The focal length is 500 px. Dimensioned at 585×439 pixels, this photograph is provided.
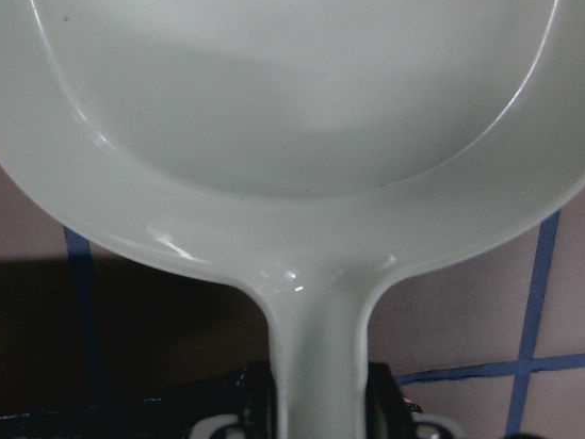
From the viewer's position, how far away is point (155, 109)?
0.194 m

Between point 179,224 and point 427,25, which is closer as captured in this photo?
point 179,224

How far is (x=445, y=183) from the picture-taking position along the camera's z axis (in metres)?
0.191

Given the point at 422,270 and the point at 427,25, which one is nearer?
the point at 422,270

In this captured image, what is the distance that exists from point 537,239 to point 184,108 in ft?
0.646

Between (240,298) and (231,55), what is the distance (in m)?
0.120

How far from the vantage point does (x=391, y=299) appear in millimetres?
267

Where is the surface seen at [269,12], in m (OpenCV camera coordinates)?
(-0.009, -0.080, 0.191)

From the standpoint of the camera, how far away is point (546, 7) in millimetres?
187

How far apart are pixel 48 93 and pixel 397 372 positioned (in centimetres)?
22.5

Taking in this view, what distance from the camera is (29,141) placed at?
158mm

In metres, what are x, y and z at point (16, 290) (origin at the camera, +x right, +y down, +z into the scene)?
(-0.131, 0.034, 0.232)

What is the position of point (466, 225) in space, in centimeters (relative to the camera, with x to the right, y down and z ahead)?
(5.7, 0.2, 16.4)

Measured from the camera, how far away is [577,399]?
311 millimetres

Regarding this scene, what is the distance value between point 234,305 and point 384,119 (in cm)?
11.9

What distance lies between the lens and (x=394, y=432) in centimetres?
12.1

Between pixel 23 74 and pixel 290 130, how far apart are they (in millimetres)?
98

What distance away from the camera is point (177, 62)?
192mm

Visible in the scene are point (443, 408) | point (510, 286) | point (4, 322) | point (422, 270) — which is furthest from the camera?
point (443, 408)

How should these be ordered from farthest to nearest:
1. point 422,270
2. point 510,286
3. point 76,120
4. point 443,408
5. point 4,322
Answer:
point 443,408 > point 510,286 > point 4,322 > point 76,120 > point 422,270

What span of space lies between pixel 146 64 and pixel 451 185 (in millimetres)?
125

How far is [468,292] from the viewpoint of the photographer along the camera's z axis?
0.896 ft

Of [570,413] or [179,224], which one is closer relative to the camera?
[179,224]
